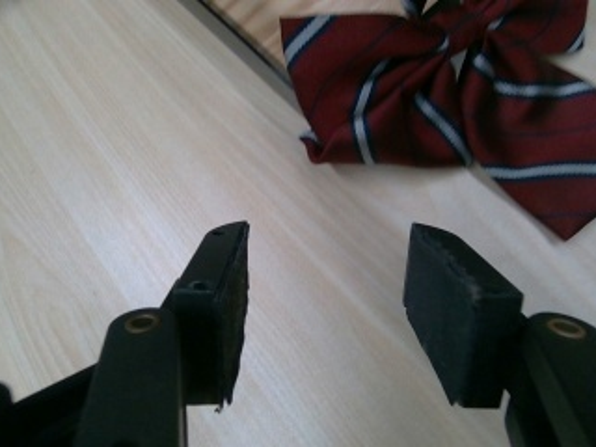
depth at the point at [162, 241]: 19.7 centimeters
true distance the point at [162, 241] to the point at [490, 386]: 16.0 centimeters
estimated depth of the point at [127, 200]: 20.6 centimeters
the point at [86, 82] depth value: 22.7 centimeters
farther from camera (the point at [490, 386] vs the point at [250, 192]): the point at [250, 192]
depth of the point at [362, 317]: 17.3 centimeters
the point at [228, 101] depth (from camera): 20.7 centimeters
